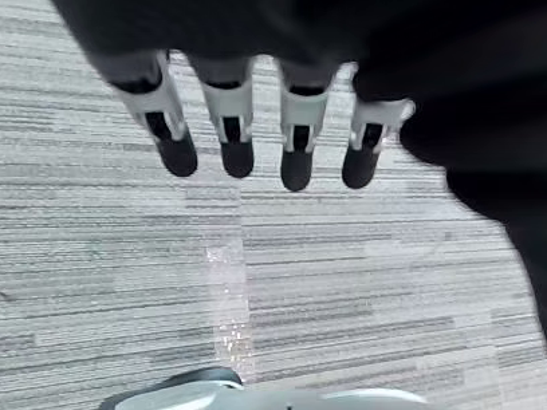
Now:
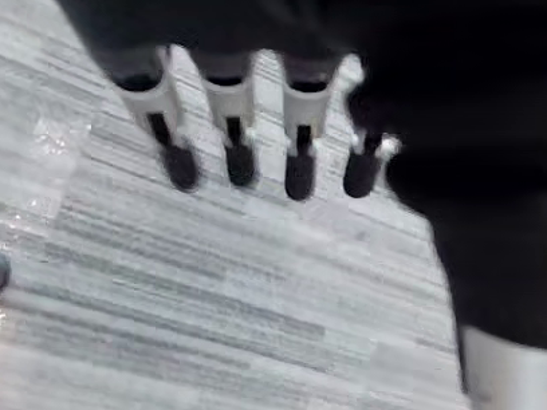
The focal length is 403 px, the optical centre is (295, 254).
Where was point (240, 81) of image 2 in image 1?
on the gripper
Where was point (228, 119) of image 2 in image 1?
on the gripper
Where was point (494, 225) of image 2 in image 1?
on the gripper
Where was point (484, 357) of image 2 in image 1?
on the gripper
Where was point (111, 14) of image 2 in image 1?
on the gripper
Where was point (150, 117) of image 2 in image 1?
on the gripper
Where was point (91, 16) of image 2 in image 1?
on the gripper
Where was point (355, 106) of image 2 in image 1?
on the gripper
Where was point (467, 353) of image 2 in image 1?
on the gripper
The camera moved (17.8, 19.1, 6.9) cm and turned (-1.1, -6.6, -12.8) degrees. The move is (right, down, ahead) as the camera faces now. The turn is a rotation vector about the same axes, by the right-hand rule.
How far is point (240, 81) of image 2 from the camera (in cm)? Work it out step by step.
Same point in image 1: it moves with the camera, so can't triangulate
Estimated depth ~ 13.5 cm
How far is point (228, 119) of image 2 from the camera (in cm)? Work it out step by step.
Same point in image 1: it moves with the camera, so can't triangulate
Estimated depth ~ 15.2 cm
